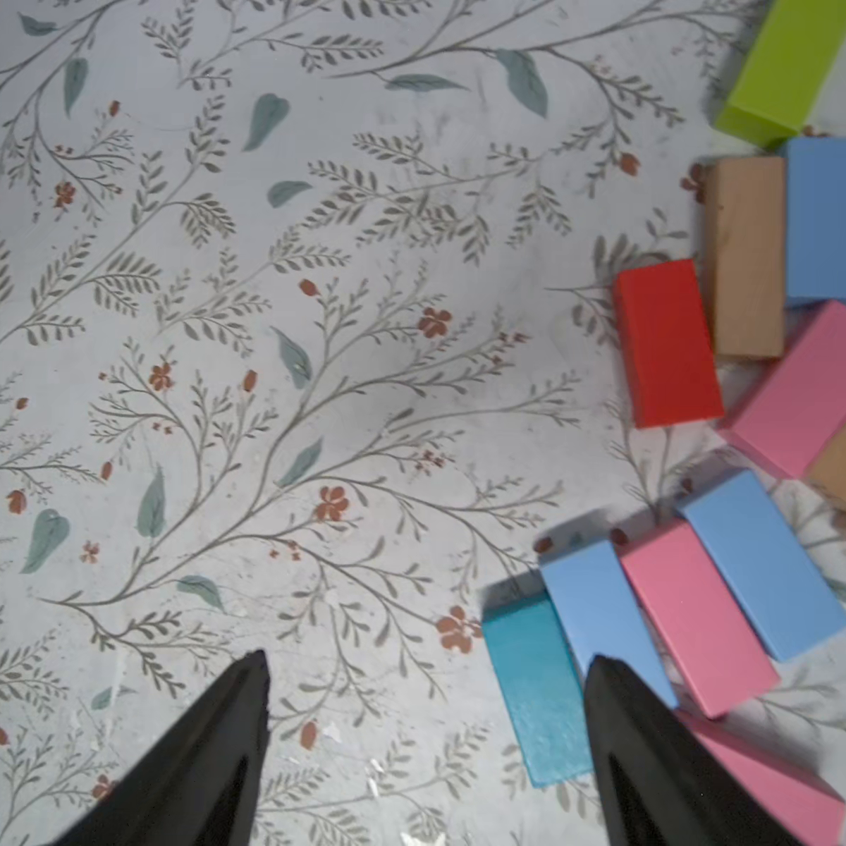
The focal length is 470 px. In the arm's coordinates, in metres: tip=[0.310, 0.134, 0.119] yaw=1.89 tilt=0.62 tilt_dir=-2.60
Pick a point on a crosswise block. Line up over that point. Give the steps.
Crosswise block: pixel (521, 629)
Spot straight below the gripper: (477, 579)
Error right in the picture ≈ 0.019 m
Error up in the picture ≈ -0.016 m
Picture right, in the arm's axes = (cos(yaw), sin(yaw)) = (cos(1.89), sin(1.89)) = (-0.314, 0.949)
Picture up, in the arm's axes = (-sin(yaw), cos(yaw)) = (-0.949, -0.314)
Move = error right × picture right + error up × picture up = 0.019 × (-0.314, 0.949) + (-0.016) × (-0.949, -0.314) = (0.009, 0.023) m
Target = tip + move = (0.310, 0.134) + (0.009, 0.023) = (0.319, 0.157) m
Length of the move = √(0.009² + 0.023²) = 0.025 m
Lined up before the move (within 0.02 m)? 0.025 ≥ 0.02, so no
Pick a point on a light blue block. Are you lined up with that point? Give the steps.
Light blue block: pixel (794, 612)
Spot straight below the gripper: (477, 579)
Error right in the picture ≈ 0.116 m
Error up in the picture ≈ -0.005 m
Picture right, in the arm's axes = (cos(yaw), sin(yaw)) = (cos(1.89), sin(1.89)) = (-0.314, 0.949)
Picture up, in the arm's axes = (-sin(yaw), cos(yaw)) = (-0.949, -0.314)
Move = error right × picture right + error up × picture up = 0.116 × (-0.314, 0.949) + (-0.005) × (-0.949, -0.314) = (-0.032, 0.112) m
Target = tip + move = (0.310, 0.134) + (-0.032, 0.112) = (0.278, 0.246) m
Length of the move = √((-0.032)² + 0.112²) = 0.116 m
Lined up (within 0.02 m)? 0.116 ≥ 0.02, so no
